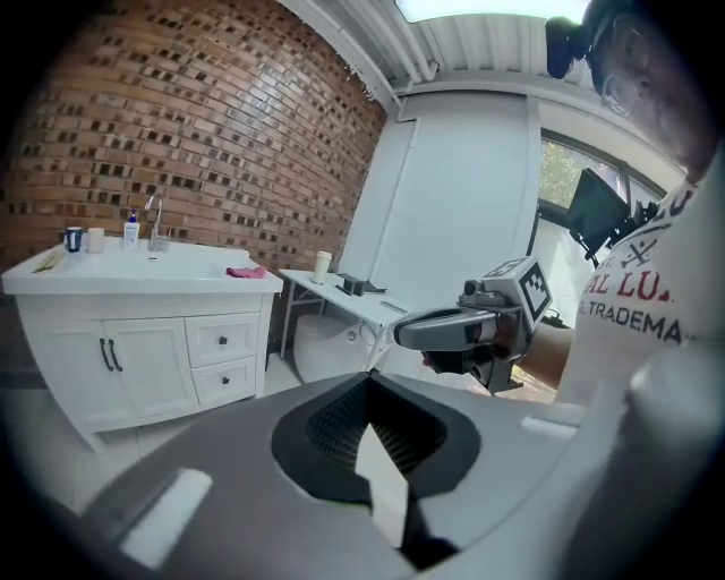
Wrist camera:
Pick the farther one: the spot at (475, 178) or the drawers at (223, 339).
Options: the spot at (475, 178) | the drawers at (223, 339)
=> the spot at (475, 178)
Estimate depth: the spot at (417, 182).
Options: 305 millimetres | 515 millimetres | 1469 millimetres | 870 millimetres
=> 1469 millimetres
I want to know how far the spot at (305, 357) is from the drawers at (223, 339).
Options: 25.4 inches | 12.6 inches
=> 25.4 inches
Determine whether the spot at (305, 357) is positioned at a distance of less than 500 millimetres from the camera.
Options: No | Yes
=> No
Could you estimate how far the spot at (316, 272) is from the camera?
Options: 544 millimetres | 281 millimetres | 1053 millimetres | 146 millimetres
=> 1053 millimetres
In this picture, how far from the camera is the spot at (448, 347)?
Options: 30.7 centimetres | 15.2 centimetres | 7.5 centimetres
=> 15.2 centimetres
